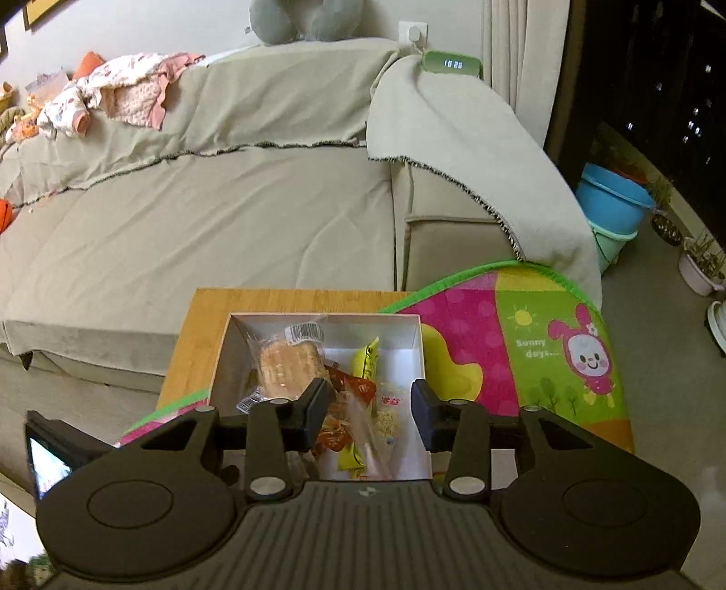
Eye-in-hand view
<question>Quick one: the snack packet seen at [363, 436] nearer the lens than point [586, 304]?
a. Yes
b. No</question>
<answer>a</answer>
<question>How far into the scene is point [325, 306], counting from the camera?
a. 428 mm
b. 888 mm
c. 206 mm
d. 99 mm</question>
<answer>a</answer>
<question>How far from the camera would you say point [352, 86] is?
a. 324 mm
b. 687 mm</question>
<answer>b</answer>
